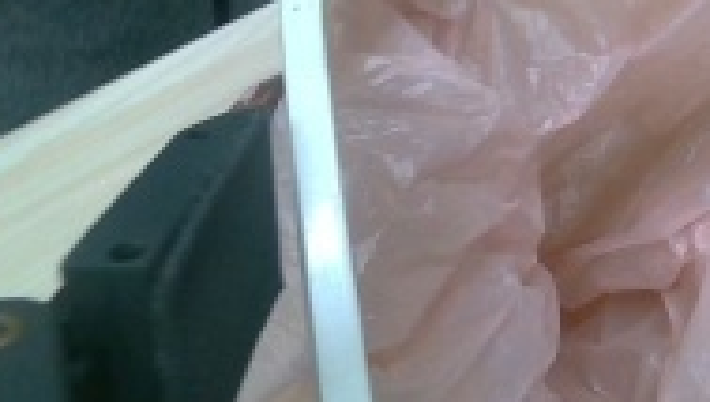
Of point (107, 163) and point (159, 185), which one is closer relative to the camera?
point (159, 185)

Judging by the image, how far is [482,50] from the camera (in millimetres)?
168

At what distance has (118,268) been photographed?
68 mm

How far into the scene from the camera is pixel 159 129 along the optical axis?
47.8cm

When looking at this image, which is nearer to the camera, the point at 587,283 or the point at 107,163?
the point at 587,283

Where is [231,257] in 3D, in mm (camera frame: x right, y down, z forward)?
(-12, 5, 85)

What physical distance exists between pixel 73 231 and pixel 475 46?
336 mm

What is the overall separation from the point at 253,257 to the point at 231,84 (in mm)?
411

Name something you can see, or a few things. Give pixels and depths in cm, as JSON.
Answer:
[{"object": "crumpled pink plastic liner bag", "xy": [625, 227], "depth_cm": 20.5}]

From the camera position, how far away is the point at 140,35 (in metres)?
1.278

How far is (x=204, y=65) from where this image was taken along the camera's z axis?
1.626 ft

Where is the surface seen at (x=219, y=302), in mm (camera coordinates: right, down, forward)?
(-13, 10, 82)

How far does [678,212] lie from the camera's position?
0.629 ft

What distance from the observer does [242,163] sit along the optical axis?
0.090 meters

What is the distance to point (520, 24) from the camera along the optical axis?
0.168m

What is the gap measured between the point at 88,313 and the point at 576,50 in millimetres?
130
